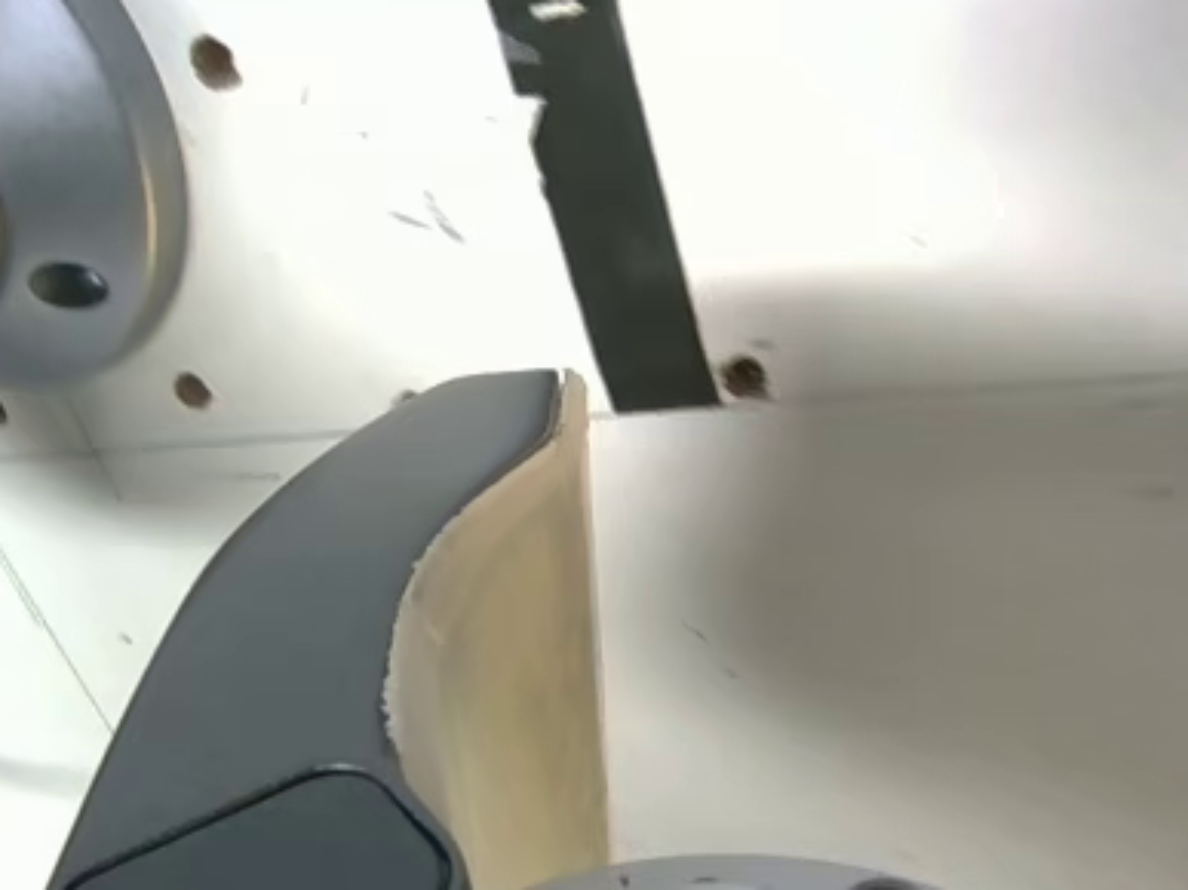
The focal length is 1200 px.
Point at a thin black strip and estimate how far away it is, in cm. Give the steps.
Pixel: (578, 96)
Endpoints: (524, 94), (630, 63)
Size in pixels = √((630 - 524)² + (94 - 63)²) = 110 px
Real size ≈ 1.8 cm
Distance from the camera = focal length · real size / size in pixels = 1200 · 1.8 / 110 = 19.6 cm
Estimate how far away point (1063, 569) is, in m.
0.203
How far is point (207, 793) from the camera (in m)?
0.073
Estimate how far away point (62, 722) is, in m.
0.337
